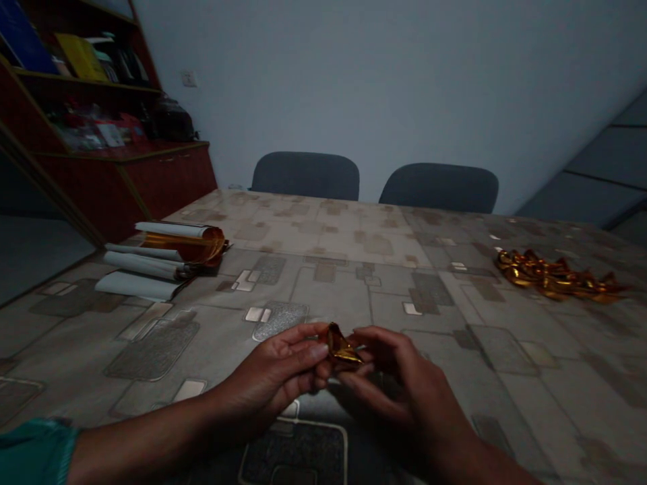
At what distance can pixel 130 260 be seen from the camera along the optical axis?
0.312 m

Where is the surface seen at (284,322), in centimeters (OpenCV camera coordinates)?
(-5.6, 15.0, 30.0)

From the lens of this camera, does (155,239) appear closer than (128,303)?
No

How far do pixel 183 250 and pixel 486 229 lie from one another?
787 millimetres

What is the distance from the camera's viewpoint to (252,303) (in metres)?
0.324

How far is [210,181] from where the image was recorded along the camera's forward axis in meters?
1.704

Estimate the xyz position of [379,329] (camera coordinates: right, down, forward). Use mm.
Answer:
(50, 104, 194)

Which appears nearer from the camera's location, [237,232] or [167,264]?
[167,264]

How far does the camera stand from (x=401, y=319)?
32.8 centimetres

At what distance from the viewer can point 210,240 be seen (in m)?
0.398

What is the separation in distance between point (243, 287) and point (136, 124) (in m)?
1.746

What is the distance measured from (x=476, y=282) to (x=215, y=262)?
50.1cm

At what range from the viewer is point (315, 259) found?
0.432 meters

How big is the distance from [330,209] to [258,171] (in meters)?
0.354

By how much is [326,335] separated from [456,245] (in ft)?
1.568

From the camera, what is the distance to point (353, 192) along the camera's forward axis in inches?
32.30

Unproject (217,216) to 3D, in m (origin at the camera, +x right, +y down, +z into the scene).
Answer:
(-0.284, -0.092, 0.556)

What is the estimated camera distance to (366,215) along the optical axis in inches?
25.63

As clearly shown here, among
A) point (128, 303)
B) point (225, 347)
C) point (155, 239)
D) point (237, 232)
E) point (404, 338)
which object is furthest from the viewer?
point (237, 232)

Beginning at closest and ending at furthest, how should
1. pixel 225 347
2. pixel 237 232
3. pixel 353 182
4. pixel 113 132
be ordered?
pixel 225 347
pixel 237 232
pixel 353 182
pixel 113 132

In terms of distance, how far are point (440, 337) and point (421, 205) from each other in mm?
614

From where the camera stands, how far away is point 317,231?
535mm

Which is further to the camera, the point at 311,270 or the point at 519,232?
the point at 519,232
